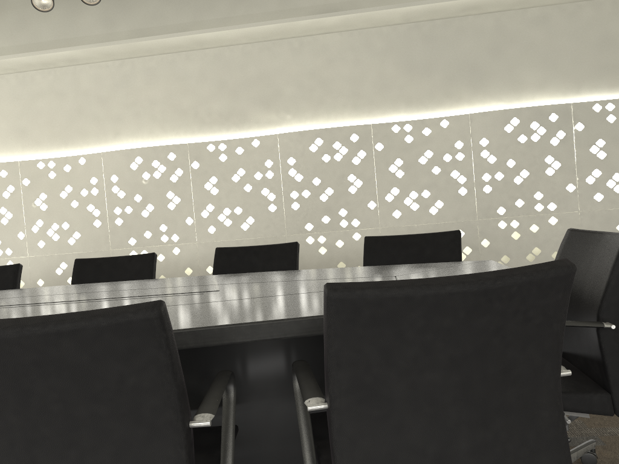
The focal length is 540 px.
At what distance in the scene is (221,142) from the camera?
348cm

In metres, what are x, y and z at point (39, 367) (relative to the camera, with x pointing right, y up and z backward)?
(-0.39, -0.20, -0.78)

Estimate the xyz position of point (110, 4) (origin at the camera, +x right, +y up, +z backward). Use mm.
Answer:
(-1329, 1523, -3587)

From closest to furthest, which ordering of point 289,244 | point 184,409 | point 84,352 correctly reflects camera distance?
point 84,352, point 184,409, point 289,244

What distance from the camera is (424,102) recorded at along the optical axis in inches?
133

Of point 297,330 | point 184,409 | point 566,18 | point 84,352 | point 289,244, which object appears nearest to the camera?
point 84,352

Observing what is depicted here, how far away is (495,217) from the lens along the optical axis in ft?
10.8

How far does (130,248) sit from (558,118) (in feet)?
9.25

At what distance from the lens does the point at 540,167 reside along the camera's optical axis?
3239 millimetres

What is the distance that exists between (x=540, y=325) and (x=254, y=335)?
21.1 inches

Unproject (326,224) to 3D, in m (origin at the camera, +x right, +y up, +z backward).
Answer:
(0.11, 0.05, -3.42)

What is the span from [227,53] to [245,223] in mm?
1117

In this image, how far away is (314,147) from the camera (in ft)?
11.4

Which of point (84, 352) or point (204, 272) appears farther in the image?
point (204, 272)

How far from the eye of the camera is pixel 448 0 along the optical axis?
10.0 ft

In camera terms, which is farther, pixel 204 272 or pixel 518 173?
pixel 204 272

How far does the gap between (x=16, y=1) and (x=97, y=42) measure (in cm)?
65

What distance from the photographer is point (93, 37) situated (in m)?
3.61

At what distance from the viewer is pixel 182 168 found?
11.5ft

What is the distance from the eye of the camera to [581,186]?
126 inches

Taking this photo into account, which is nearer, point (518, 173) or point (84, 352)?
point (84, 352)

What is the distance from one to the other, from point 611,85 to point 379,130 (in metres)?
1.41

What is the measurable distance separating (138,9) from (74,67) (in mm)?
591
